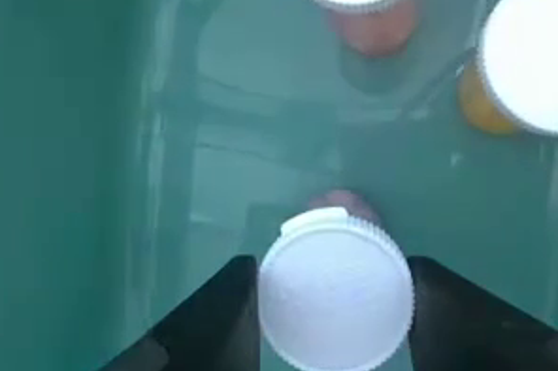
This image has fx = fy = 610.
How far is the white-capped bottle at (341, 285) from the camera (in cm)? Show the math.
Physical size ≈ 2.6 cm
Opposite edges: (268, 341), (397, 245)
Apparent size = √((397 − 268)² + (341 − 245)²) = 161 px
Distance = focal length × physical size / apparent size = 610 × 2.6 / 161 = 9.9 cm
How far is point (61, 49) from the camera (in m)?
0.139
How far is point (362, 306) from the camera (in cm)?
9.8
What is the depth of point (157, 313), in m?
0.170
